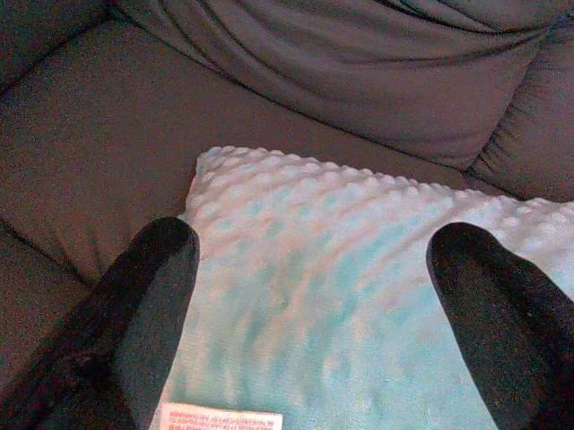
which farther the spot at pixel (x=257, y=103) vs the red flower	Not in frame
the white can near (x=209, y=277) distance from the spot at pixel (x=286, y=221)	Not in frame
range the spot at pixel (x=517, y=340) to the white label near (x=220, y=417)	5 inches
